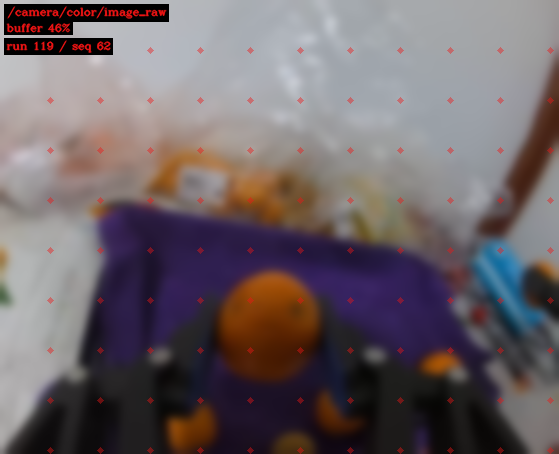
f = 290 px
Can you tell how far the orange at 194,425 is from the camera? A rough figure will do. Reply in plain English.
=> It's 12 centimetres away.
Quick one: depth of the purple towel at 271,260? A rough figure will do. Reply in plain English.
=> 27 centimetres.
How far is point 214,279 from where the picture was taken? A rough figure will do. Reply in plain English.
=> 24 centimetres from the camera.
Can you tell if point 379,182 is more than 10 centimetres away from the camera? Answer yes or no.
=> Yes
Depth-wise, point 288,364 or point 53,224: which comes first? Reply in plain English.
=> Point 288,364 is closer.
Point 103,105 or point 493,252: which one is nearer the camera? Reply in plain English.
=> Should be point 103,105.
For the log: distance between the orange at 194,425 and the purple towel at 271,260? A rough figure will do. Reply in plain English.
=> About 17 centimetres.
